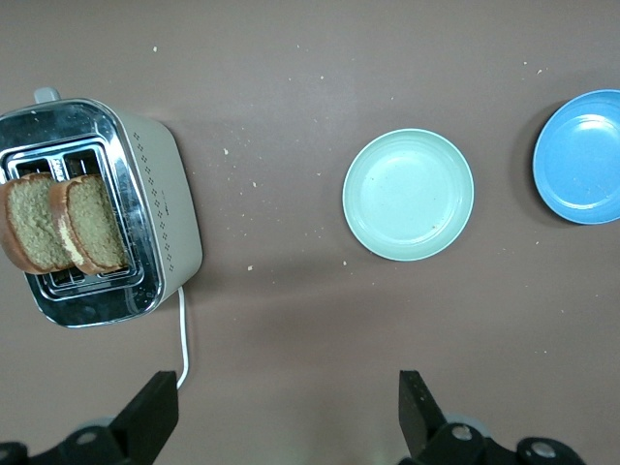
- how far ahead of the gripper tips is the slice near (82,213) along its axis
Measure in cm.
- 22.2 centimetres
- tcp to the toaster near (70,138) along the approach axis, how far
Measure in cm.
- 23.8 centimetres
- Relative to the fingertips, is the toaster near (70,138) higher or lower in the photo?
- Higher
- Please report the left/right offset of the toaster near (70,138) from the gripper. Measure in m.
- Left: 0.244 metres
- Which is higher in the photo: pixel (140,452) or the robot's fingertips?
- The robot's fingertips
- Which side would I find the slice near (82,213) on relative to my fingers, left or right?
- Left
